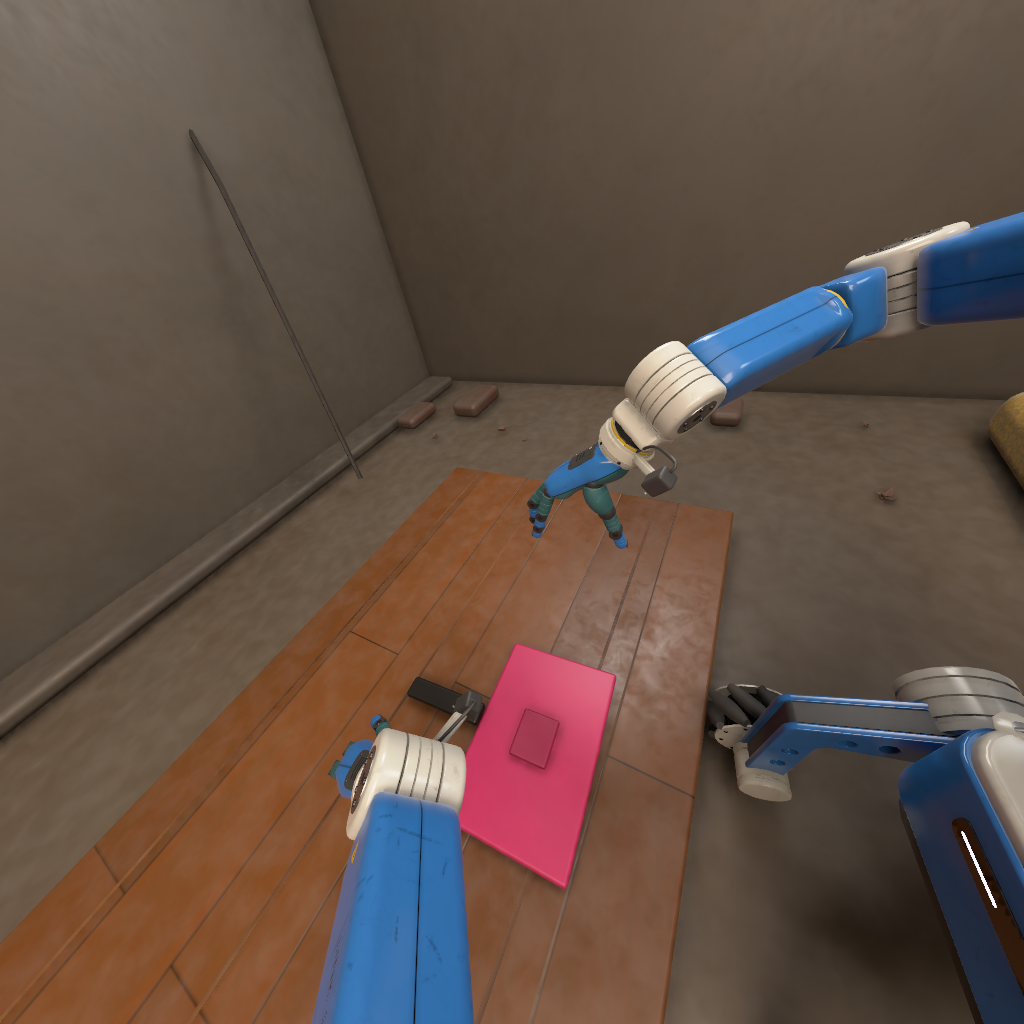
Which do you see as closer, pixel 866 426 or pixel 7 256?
pixel 7 256

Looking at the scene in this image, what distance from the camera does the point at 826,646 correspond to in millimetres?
668

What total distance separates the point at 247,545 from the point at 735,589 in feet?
4.49

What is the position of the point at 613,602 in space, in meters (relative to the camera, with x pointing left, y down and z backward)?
(-0.202, 0.181, -0.748)

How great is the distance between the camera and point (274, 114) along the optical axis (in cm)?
120.0

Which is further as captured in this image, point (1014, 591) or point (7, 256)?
point (7, 256)

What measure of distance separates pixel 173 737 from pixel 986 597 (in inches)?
62.07

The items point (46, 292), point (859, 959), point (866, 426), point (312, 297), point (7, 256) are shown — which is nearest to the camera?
point (859, 959)

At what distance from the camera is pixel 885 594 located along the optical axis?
0.72m

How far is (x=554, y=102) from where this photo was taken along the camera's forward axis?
3.653ft

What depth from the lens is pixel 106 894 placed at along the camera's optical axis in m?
0.54

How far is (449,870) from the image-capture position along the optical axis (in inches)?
8.30

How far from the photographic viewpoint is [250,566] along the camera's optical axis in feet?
3.66

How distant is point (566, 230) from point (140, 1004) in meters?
1.90

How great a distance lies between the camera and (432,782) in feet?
0.88

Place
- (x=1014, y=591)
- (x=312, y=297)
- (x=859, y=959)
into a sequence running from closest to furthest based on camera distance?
(x=859, y=959), (x=1014, y=591), (x=312, y=297)

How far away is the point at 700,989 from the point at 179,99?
6.781 ft

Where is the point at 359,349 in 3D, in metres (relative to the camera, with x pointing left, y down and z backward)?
(0.662, -0.705, -1.627)

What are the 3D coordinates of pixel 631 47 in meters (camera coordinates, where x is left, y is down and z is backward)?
(-0.312, -1.214, -0.980)

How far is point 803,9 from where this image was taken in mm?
833

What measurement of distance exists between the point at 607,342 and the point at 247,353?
129.7cm

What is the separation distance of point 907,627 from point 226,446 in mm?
1812

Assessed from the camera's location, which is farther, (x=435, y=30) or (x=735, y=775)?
(x=435, y=30)
